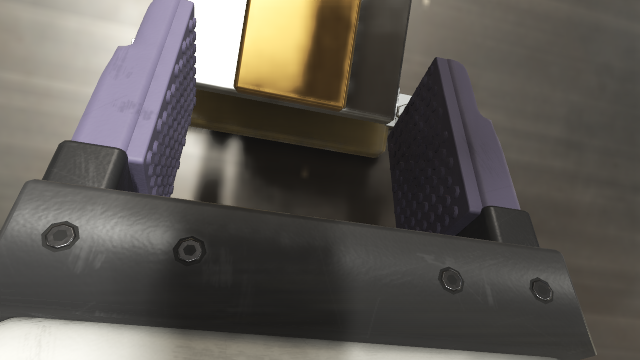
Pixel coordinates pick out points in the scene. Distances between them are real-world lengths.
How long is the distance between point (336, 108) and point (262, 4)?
0.048m

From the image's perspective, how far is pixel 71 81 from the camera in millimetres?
203

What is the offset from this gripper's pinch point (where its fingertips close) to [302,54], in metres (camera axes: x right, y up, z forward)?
(-0.003, 0.017, 0.030)

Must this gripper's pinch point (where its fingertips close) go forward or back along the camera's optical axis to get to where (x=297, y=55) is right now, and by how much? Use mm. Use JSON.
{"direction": "forward", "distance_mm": 30}

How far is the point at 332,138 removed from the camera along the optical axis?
21.4cm

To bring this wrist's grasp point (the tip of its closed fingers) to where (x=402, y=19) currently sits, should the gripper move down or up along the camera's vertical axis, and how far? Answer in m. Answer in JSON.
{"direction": "up", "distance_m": 0.036}

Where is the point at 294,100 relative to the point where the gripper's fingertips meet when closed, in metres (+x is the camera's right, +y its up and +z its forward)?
(-0.006, 0.000, 0.031)

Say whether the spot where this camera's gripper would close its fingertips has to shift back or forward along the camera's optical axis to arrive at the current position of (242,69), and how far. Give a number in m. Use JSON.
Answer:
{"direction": "forward", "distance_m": 0.026}

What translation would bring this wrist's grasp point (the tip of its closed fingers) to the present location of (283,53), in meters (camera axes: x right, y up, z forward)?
(-0.010, 0.017, 0.029)

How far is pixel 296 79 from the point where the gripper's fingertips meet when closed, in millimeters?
31

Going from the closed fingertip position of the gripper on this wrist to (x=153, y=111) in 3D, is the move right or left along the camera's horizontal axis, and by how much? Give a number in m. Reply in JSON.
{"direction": "left", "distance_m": 0.030}

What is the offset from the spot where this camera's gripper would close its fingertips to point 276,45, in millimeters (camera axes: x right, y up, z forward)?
(-12, 20, 29)

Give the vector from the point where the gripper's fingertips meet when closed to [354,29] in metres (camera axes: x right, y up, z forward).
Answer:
(0.018, 0.029, 0.035)

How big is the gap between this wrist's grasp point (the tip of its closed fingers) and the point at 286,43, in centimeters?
3.7

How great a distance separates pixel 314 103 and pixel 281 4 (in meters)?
0.039

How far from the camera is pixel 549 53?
0.254 metres

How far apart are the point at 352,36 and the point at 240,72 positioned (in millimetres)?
46

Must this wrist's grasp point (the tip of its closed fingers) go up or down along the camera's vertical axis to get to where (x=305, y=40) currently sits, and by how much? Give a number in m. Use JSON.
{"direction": "up", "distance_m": 0.023}

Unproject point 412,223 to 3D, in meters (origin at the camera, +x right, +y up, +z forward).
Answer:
(0.026, -0.012, 0.116)

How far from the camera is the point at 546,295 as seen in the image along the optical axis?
73mm
